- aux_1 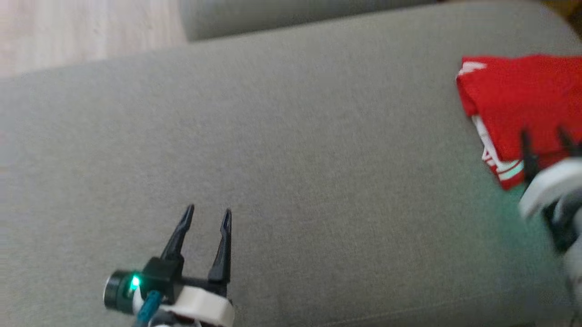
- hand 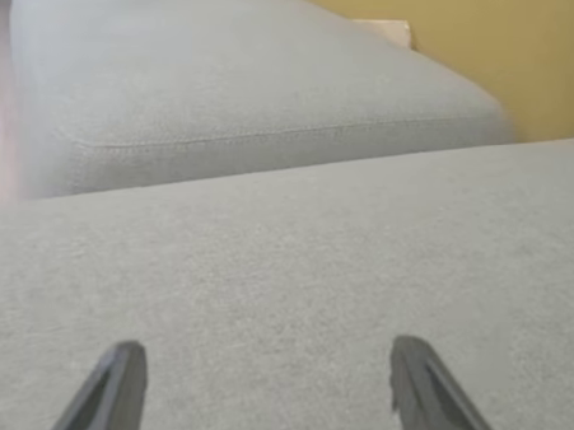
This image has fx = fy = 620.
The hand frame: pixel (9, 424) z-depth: 21 cm
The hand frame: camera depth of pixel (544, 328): 28 cm
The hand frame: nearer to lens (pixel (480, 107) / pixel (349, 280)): pixel (349, 280)
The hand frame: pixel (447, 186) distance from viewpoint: 43 cm
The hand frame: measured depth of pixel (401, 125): 70 cm
